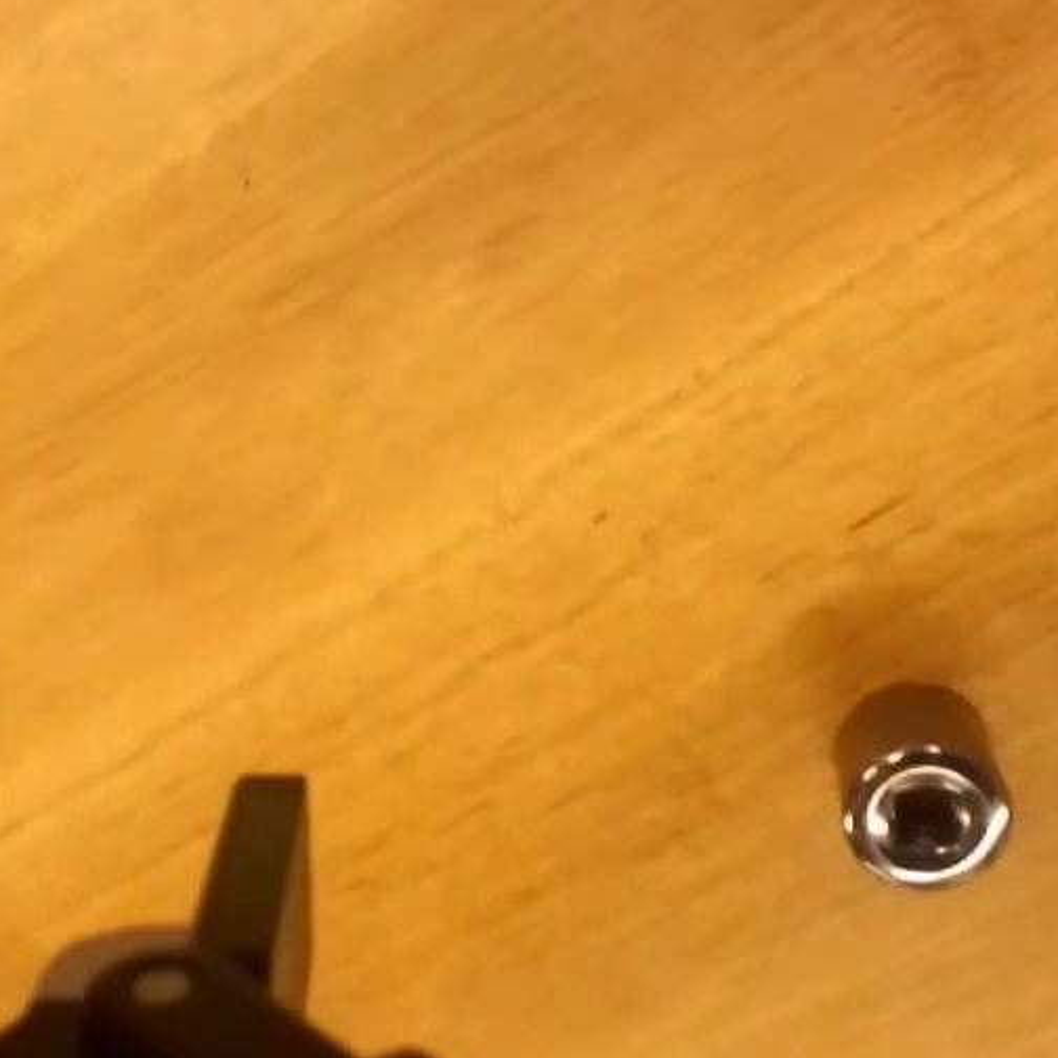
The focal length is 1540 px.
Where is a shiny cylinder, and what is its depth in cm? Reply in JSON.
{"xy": [916, 752], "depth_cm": 25.5}
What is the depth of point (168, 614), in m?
0.304
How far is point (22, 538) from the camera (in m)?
0.304
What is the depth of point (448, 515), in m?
0.285
